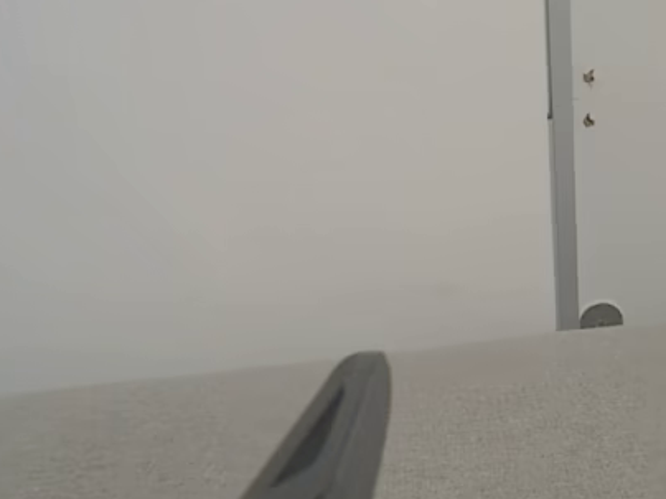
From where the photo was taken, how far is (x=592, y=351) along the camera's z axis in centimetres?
46.7

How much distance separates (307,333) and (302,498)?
622 mm

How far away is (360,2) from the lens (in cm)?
60.7

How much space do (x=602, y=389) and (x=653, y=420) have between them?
0.128 ft

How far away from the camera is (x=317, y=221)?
26.50 inches

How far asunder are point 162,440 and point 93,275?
0.945ft

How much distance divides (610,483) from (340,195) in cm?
36.8

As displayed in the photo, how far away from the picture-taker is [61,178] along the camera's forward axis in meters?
0.67

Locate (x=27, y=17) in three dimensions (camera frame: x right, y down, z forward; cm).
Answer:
(-20.5, -16.0, 62.3)

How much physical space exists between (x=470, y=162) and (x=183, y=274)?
24.3 cm

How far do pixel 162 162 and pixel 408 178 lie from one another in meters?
0.18

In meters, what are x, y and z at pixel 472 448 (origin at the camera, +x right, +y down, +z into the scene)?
(0.065, 0.095, 0.385)

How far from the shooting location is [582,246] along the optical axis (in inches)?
28.70

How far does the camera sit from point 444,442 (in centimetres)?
39.4

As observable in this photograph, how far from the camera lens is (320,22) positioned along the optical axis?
2.016ft

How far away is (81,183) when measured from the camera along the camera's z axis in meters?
0.67

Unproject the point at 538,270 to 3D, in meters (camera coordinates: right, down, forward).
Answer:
(0.173, 0.019, 0.682)

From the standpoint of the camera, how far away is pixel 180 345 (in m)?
0.72
